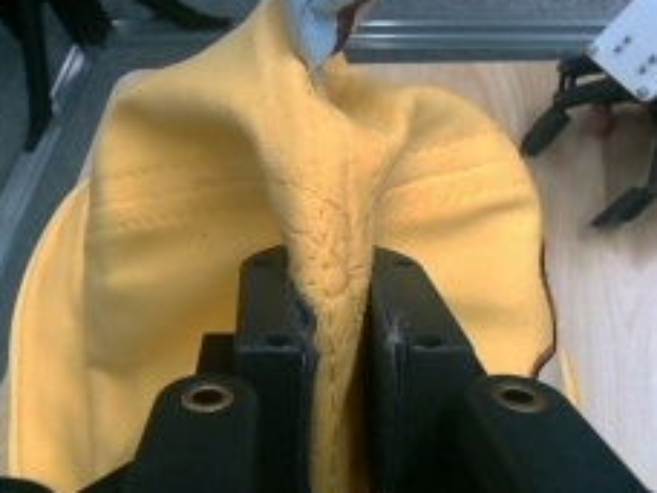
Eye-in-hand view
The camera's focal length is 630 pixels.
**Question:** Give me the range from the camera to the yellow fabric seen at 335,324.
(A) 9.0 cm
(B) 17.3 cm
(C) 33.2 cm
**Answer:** (A)

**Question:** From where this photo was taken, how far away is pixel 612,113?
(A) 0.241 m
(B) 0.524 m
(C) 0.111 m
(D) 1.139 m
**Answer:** (B)

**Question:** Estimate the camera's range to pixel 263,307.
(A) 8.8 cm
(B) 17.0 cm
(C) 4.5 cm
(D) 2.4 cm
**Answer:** (A)

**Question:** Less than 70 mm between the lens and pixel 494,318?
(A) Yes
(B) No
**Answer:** (B)

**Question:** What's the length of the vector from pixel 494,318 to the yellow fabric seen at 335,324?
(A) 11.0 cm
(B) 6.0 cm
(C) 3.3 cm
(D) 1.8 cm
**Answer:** (B)

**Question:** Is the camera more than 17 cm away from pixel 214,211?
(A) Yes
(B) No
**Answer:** (B)

